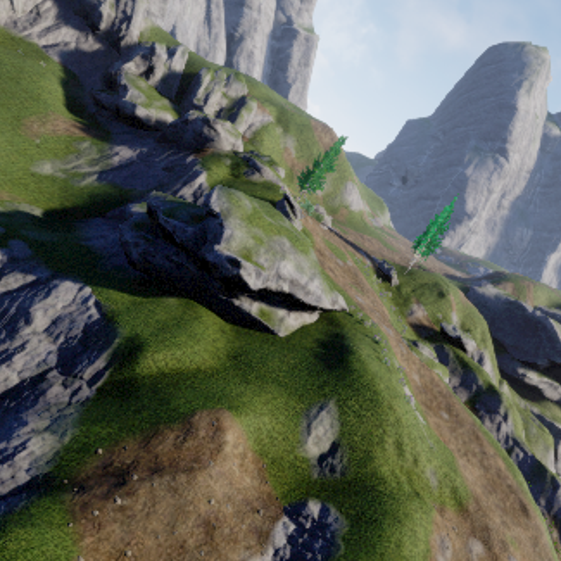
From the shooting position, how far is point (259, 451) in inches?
1118

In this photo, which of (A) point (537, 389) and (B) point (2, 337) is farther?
(A) point (537, 389)

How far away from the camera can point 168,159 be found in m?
54.9

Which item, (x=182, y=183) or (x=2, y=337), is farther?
(x=182, y=183)

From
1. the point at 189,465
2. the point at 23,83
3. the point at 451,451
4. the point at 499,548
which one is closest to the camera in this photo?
the point at 189,465

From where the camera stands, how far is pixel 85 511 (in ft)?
71.1

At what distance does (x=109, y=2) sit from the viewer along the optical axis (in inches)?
2702

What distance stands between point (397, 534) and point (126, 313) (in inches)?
744

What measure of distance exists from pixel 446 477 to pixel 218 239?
19577 millimetres

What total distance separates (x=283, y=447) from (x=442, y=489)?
9981 millimetres

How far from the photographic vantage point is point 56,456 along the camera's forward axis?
24.6 m

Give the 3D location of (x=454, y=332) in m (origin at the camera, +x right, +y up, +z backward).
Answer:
(17.48, -5.11, -55.07)

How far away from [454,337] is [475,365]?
10.8 ft

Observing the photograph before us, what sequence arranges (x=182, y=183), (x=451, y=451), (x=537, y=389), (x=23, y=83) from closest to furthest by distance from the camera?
1. (x=451, y=451)
2. (x=182, y=183)
3. (x=23, y=83)
4. (x=537, y=389)

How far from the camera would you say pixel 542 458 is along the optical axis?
59.2 meters

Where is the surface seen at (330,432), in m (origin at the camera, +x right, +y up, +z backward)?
(2.79, -8.31, -30.59)

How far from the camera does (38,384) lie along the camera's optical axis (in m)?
29.0

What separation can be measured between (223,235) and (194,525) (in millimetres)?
17000

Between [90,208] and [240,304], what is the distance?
19543 millimetres

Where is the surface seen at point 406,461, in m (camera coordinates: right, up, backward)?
(7.09, -10.10, -31.09)

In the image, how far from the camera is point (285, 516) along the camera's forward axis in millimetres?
25639

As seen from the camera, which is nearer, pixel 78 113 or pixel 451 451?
pixel 451 451

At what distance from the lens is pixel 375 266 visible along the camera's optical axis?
6254 centimetres
